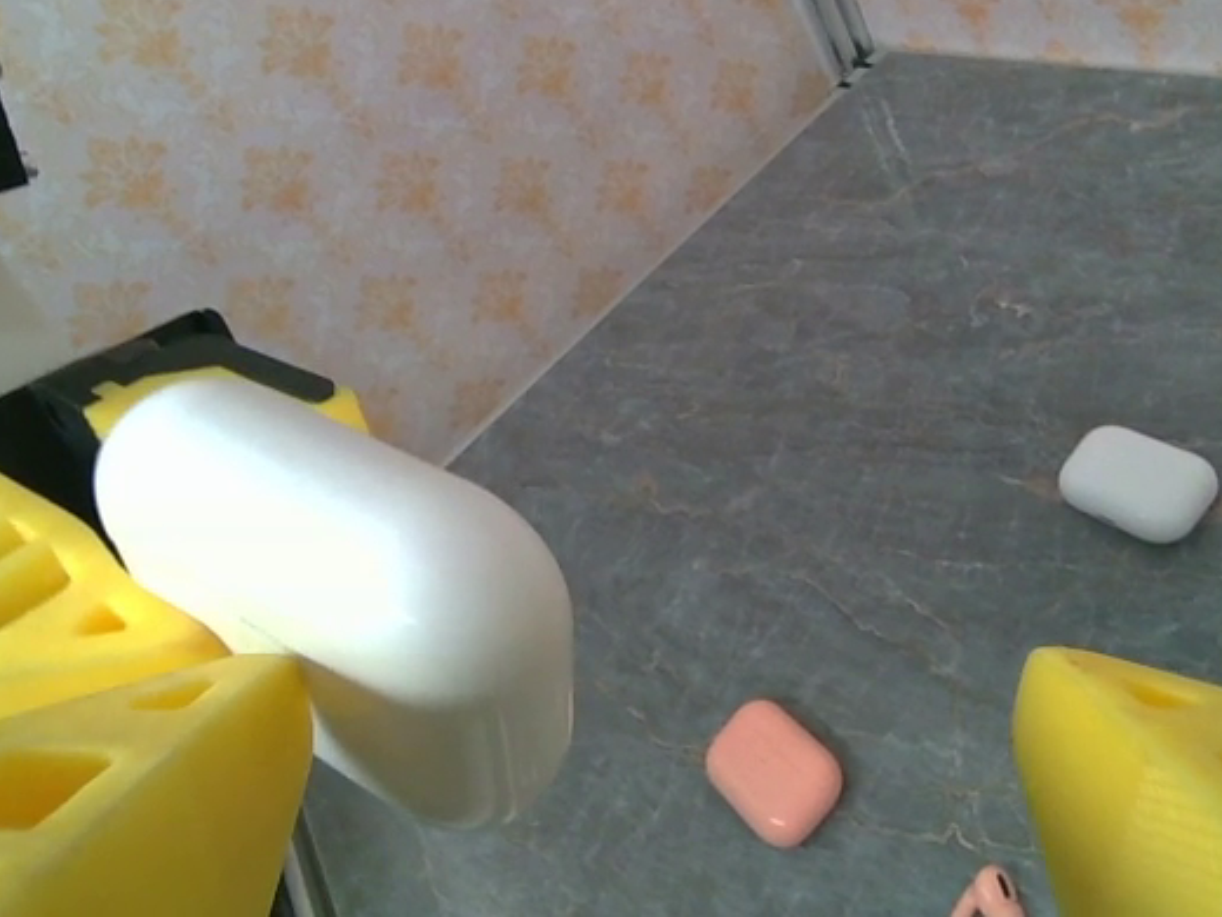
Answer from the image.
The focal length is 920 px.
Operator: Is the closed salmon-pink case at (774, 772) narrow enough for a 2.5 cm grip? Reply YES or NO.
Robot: NO
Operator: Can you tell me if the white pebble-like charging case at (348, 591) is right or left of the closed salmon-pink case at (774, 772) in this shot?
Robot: left
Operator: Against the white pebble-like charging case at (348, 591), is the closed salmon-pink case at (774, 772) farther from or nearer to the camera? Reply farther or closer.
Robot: farther
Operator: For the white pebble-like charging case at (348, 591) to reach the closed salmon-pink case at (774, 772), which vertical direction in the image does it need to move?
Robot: down
